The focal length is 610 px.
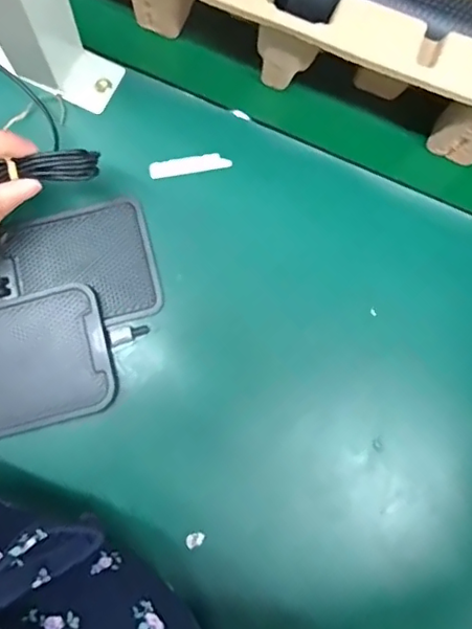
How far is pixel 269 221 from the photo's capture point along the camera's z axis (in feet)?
1.461

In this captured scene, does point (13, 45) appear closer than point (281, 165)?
Yes

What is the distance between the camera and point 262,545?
455 mm

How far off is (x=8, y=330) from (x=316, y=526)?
0.813ft

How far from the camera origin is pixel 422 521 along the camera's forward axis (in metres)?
0.452

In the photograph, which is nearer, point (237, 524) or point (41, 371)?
point (41, 371)

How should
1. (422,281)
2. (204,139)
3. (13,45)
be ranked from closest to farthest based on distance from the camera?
(13,45) → (204,139) → (422,281)

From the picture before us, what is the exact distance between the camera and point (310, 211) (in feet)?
1.464

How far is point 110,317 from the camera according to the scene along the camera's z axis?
0.396m

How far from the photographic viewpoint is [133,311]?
1.299 feet

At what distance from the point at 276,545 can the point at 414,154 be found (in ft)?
0.964

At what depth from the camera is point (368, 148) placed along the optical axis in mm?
466

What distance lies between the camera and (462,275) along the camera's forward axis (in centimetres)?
45.2

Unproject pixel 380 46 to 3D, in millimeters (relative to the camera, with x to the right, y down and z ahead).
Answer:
(80, -147, 321)

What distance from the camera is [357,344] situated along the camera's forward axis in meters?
0.471

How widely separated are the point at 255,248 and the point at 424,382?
0.151 m

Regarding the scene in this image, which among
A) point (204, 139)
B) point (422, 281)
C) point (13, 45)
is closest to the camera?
point (13, 45)

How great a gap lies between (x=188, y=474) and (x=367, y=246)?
20.7 centimetres

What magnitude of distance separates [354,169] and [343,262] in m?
0.070

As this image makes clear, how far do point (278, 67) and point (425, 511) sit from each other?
0.310m

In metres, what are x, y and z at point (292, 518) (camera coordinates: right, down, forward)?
(0.037, 0.135, 0.462)

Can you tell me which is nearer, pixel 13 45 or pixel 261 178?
pixel 13 45

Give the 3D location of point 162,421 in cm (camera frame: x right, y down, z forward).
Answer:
(-5.4, 7.3, 46.0)
